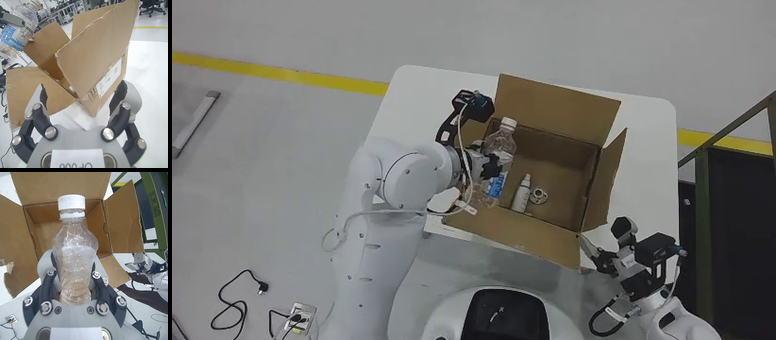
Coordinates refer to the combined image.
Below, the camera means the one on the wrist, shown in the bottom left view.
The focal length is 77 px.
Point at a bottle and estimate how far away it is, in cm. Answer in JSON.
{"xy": [74, 247], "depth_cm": 9.0}
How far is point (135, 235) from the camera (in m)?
0.241
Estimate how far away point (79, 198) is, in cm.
8.3
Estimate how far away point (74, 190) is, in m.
0.243
